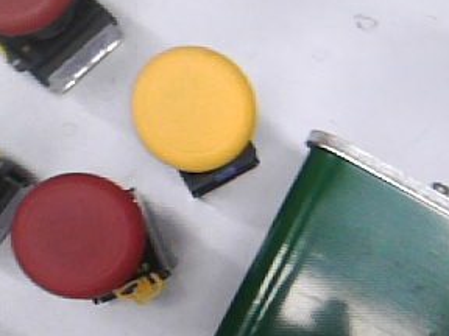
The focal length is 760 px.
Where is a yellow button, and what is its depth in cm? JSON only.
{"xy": [192, 95], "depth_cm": 23.2}
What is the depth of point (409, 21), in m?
0.32
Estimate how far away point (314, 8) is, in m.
0.31
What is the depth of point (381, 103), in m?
0.31
